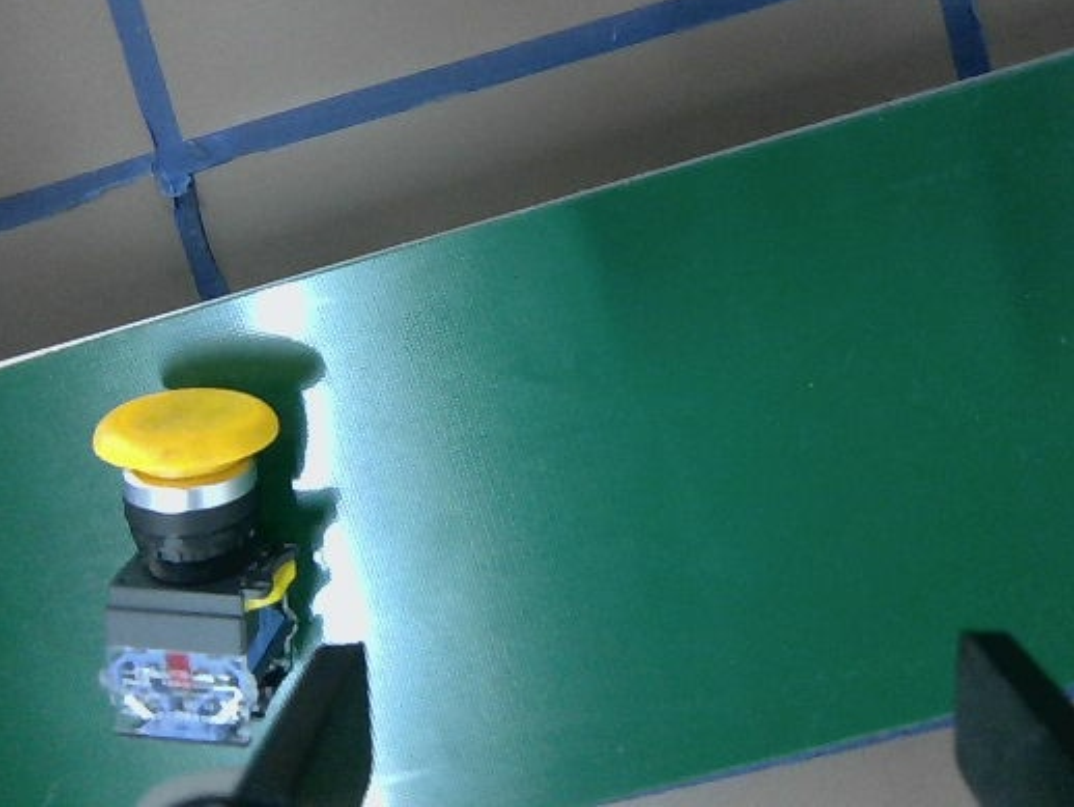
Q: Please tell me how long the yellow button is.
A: Maybe 4.1 cm.
